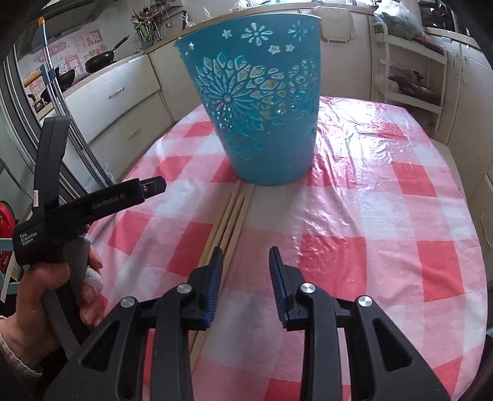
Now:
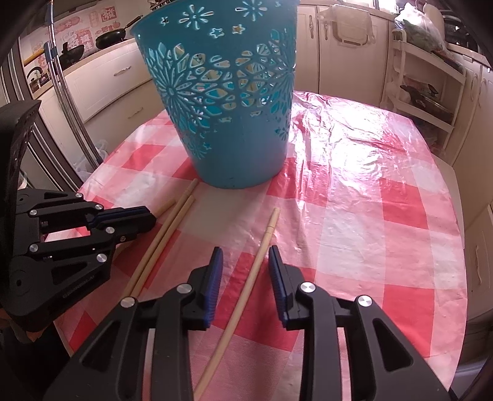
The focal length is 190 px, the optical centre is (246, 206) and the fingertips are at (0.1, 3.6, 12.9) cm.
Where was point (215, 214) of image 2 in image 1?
[268, 207]
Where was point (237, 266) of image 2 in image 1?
[302, 246]
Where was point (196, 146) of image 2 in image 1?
[246, 148]
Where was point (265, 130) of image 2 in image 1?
[305, 131]
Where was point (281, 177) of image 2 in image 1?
[315, 170]
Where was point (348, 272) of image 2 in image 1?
[387, 235]
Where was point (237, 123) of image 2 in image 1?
[285, 125]
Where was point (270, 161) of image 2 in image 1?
[307, 157]
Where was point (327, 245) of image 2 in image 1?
[367, 218]
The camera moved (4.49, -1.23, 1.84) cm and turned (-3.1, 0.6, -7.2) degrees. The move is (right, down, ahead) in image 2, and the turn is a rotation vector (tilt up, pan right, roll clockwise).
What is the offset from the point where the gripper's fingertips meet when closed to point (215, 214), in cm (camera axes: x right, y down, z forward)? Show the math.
Same point in image 1: (268, 207)
Lens distortion: small
With the camera's turn undone = (268, 207) rotated by (3.1, -0.6, 7.2) degrees = (266, 199)
Shift in x = 266 − 215 = 51 px
Pixels from centre = 266 − 246 = 20 px
Depth = (focal length × move right − pixels from centre × move ahead) / shift = (190 × 4.49 − 20 × 1.84) / 51 = (853.1 − 36.8) / 51 = 816.3 / 51 = 16.0 cm
Right of the camera = (x − centre x) × depth / focal length = (215 − 246) × 16.0 / 190 = -2.6 cm
Down from the camera = (y − centre y) × depth / focal length = (214 − 206) × 16.0 / 190 = 0.7 cm
From the fingertips = (right, down, depth) − fingertips = (-2.6, 0.7, 16.0) − (0.1, 3.6, 12.9) = (-2.7, -2.9, 3.1) cm
Would closing now pinch that exact spot? no
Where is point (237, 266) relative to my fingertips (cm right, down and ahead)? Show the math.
Same point in image 1: (302, 246)
Lens distortion: small
With the camera's turn undone = (302, 246) rotated by (3.1, -0.6, 7.2) degrees = (295, 242)
Shift in x = 295 − 237 = 58 px
Pixels from centre = 295 − 246 = 49 px
Depth = (focal length × move right − pixels from centre × move ahead) / shift = (190 × 4.49 − 49 × 1.84) / 58 = (853.1 − 90.16) / 58 = 762.94 / 58 = 13.2 cm
Right of the camera ≈ -0.7 cm
Down from the camera ≈ 4.3 cm
From the fingertips = (right, down, depth) − fingertips = (-0.7, 4.3, 13.2) − (0.1, 3.6, 12.9) = (-0.8, 0.7, 0.3) cm
Would closing now pinch that exact spot? yes
